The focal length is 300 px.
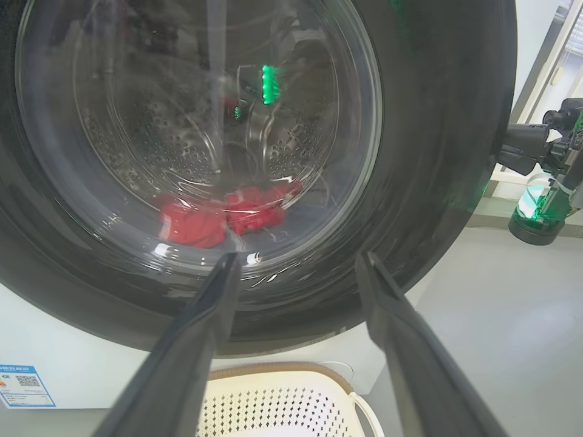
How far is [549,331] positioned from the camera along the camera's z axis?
804mm

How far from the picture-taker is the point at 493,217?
1.35 metres

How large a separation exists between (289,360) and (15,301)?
0.35 meters

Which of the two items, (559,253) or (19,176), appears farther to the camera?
(559,253)

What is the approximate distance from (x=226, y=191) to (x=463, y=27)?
11.02 inches

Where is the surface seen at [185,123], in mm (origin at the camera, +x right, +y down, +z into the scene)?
(-115, -104, 332)

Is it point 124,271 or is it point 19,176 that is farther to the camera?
point 124,271

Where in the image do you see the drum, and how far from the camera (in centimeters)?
(177,152), 34.6 centimeters

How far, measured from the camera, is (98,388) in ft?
1.35

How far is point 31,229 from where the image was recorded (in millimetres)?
270

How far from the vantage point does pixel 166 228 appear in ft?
1.13

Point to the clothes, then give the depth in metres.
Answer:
(195, 221), 0.360 metres

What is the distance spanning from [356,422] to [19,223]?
448mm

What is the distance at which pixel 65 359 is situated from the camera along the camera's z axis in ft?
1.23

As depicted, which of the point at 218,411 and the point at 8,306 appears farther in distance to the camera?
the point at 218,411

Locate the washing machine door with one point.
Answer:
(443, 152)

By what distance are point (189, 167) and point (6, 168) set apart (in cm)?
16.1

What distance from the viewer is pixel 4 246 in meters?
0.26

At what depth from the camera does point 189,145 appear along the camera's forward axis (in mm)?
344

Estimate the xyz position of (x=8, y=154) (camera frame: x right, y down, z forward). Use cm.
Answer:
(-23.8, -5.4, 24.8)
